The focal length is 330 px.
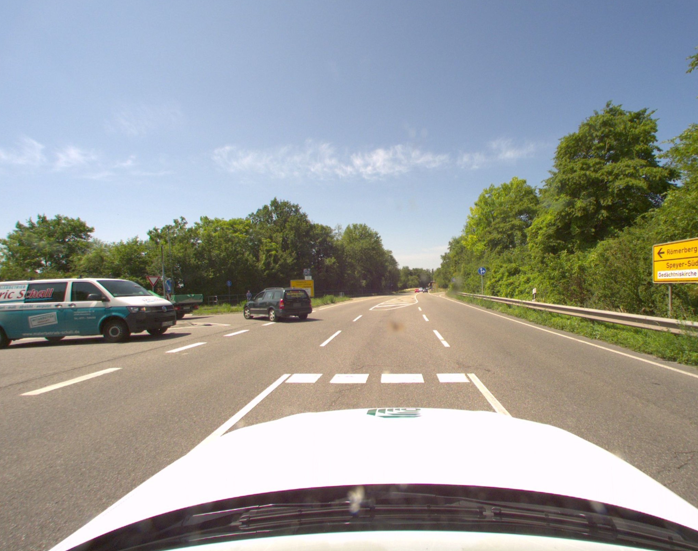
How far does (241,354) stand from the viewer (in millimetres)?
7675

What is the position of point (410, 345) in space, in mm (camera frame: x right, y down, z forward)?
(1556, 1726, 8056)

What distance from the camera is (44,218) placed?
38452 millimetres

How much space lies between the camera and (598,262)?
12.9 metres

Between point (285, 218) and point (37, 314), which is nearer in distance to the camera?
point (37, 314)

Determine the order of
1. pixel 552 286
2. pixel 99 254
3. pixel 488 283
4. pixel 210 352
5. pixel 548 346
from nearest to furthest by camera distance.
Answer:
pixel 548 346 → pixel 210 352 → pixel 552 286 → pixel 488 283 → pixel 99 254

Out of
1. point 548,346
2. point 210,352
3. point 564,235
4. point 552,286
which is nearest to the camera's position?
point 548,346

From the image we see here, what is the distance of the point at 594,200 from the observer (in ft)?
48.9

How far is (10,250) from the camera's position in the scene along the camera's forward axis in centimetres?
3366

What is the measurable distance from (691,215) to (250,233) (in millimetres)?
46109

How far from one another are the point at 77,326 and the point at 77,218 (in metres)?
35.7

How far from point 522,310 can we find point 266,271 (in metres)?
33.5

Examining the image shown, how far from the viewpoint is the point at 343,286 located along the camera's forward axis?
208ft

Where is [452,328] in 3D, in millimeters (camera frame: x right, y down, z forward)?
(3569, 1791, 10958)

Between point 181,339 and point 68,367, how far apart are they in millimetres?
3180

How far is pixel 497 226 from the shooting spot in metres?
30.1

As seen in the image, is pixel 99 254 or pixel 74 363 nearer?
pixel 74 363

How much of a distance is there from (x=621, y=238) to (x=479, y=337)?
9.45 m

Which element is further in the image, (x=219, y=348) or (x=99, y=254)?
(x=99, y=254)

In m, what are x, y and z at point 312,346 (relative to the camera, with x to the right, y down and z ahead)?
(-0.86, 1.75, 8.38)

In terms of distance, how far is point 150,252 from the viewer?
35.9m

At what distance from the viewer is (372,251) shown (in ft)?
226

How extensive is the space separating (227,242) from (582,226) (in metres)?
36.3
